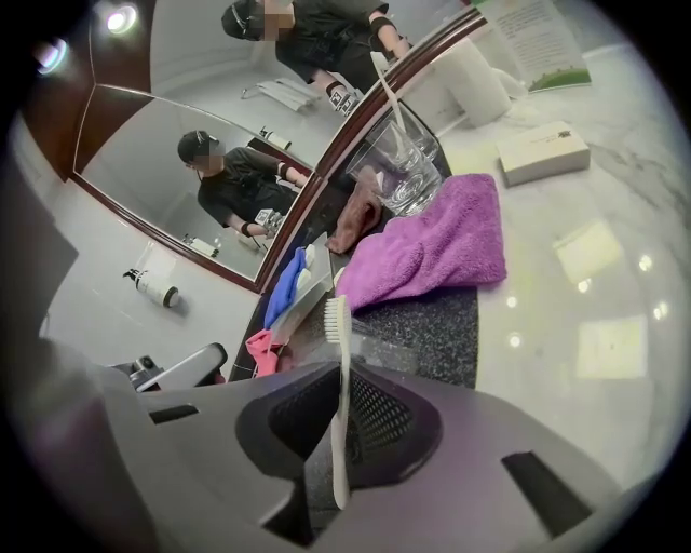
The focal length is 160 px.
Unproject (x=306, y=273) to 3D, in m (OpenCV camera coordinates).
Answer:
(-0.078, -0.012, 0.297)

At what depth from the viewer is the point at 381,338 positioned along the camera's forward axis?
0.473ft

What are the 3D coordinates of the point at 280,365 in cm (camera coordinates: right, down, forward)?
(-15.9, 20.0, 34.1)

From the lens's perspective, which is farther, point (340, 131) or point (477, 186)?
point (340, 131)

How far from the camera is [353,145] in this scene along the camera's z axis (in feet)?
0.873

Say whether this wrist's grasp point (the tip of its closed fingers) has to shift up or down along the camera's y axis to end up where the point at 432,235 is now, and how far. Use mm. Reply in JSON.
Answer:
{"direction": "up", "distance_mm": 82}

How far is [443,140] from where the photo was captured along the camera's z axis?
19.1 centimetres

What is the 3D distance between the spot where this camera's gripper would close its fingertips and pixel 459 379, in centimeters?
7.9

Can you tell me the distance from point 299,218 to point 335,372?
0.386 m

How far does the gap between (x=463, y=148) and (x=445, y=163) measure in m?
0.032

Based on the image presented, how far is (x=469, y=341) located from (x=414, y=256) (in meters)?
0.066

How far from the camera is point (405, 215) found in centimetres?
18.1

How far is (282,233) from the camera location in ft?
1.333

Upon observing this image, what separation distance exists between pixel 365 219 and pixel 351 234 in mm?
45

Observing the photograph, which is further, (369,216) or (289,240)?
(289,240)

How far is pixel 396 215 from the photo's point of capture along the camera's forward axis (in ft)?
0.641

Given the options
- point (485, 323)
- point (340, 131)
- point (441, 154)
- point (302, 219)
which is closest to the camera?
point (485, 323)

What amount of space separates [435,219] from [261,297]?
521 millimetres

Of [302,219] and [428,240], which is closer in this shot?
[428,240]

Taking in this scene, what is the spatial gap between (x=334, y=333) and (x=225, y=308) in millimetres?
476

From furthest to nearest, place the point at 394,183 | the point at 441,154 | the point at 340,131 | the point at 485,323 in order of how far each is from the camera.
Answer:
the point at 340,131 > the point at 441,154 > the point at 394,183 > the point at 485,323

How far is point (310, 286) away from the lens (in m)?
0.257

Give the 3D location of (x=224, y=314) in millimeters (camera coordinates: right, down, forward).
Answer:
(-371, 103, 414)

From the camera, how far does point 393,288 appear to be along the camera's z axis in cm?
12.9

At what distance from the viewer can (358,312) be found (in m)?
0.190

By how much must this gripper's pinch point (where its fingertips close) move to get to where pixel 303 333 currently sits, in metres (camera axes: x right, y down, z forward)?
(-0.079, 0.050, 0.198)

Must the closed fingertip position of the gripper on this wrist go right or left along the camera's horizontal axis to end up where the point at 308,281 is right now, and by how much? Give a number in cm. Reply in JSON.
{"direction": "left", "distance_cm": 6.2}
